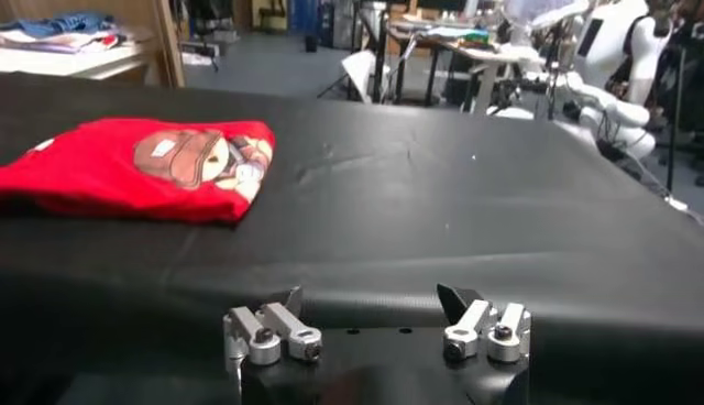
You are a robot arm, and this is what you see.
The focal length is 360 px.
Tell me how far into the scene the surface at (163, 18) sits, measured from the camera. I need it in meters. Tell me briefly.
About 1.28 meters from the camera.
